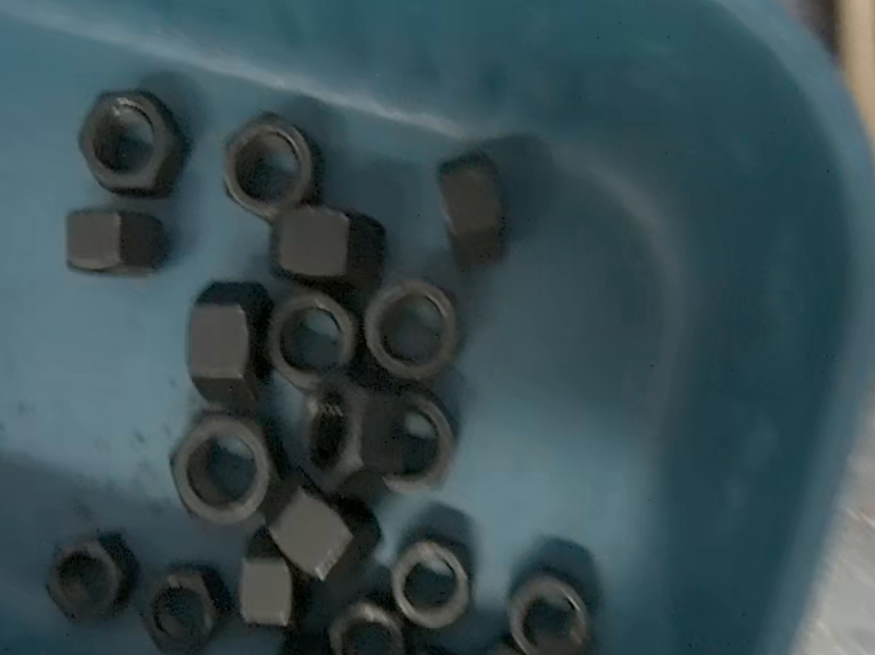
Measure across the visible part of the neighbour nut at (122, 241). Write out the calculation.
Physical span: about 2.1 cm
Opposite edges: (66, 241), (167, 241)
Span in the image = 167 - 66 = 101 px
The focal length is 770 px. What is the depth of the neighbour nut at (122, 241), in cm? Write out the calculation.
Distance = focal length * physical span / span in the image = 770 * 2.1 / 101 = 16.0 cm
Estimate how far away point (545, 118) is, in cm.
17.2
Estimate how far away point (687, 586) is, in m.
0.156
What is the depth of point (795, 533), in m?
0.115
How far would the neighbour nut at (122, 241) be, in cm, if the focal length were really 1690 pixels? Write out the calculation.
Distance = focal length * physical span / span in the image = 1690 * 2.1 / 101 = 35.1 cm
